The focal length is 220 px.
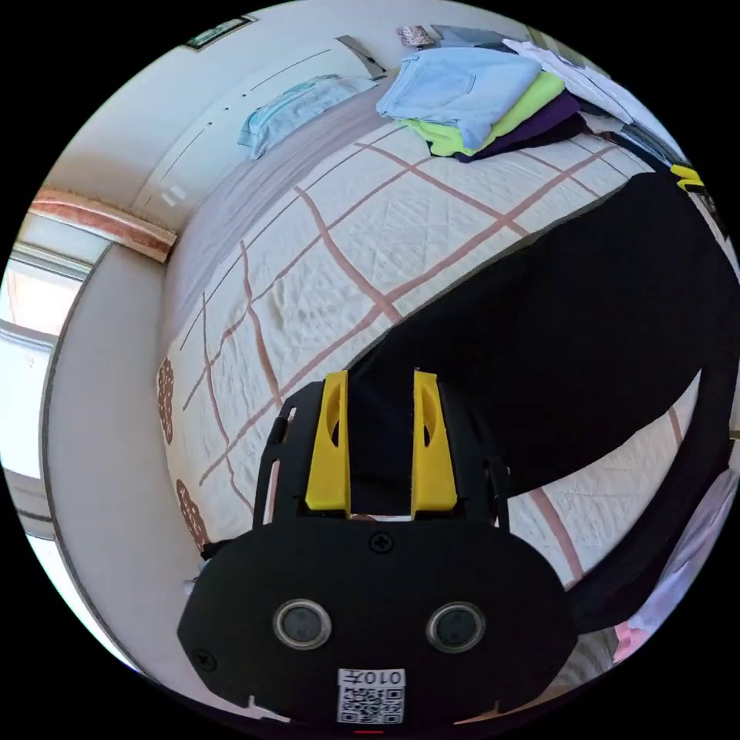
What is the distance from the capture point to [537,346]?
0.609 feet

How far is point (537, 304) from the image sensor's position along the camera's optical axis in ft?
0.599

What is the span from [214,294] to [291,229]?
325mm

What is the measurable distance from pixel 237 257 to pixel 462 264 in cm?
61.1

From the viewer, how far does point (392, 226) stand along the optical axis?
11.83 inches

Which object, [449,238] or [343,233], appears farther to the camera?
[343,233]

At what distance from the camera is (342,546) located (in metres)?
0.046

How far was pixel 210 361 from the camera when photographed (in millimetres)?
469

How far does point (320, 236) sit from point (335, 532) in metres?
0.459

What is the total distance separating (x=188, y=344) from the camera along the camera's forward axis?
56.2 cm

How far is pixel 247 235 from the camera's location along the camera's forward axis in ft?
1.686

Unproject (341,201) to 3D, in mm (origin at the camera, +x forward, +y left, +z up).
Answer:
(362, 63, 369)

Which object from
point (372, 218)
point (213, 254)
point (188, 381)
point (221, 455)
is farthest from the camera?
point (213, 254)

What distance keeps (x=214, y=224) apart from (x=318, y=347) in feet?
3.564

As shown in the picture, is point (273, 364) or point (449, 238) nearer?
point (449, 238)

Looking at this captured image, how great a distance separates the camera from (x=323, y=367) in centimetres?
30.9

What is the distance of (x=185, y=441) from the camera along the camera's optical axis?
500mm

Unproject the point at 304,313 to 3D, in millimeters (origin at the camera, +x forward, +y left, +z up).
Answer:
(343, 112, 108)

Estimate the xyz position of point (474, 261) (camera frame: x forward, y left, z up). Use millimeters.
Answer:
(242, -135, 153)

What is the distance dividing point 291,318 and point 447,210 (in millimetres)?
316

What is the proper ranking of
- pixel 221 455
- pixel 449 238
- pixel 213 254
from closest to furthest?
pixel 449 238 < pixel 221 455 < pixel 213 254

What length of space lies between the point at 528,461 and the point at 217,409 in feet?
1.894

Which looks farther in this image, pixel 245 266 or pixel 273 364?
pixel 245 266
